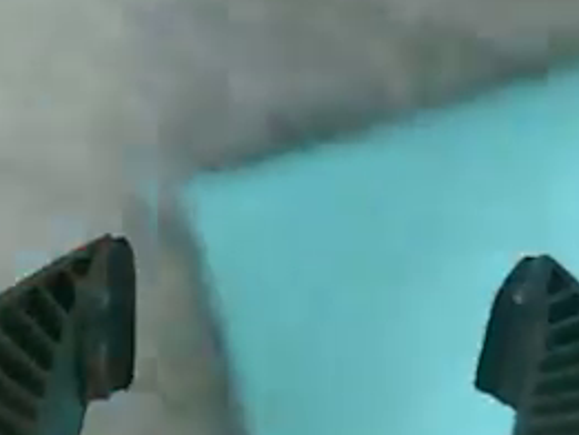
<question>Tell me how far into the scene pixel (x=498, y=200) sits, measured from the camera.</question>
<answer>17.6 cm</answer>
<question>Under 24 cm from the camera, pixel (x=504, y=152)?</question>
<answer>yes</answer>
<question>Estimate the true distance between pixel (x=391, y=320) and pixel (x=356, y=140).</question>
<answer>3.1 cm</answer>
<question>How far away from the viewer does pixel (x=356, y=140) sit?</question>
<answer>17.5 cm</answer>
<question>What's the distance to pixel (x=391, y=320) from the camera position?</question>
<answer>17.6 cm</answer>
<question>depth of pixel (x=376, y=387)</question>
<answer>17.8 cm</answer>
